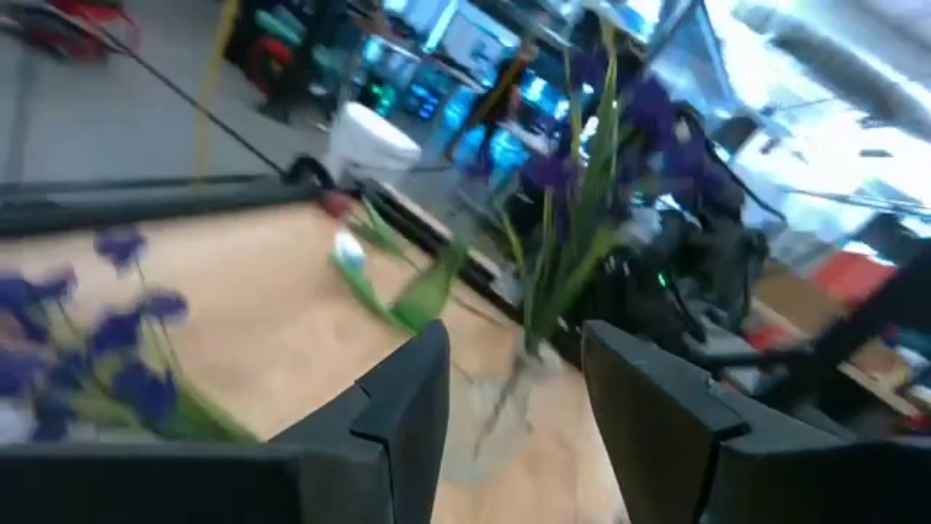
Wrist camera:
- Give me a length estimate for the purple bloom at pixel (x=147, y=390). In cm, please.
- approx. 3.6 centimetres
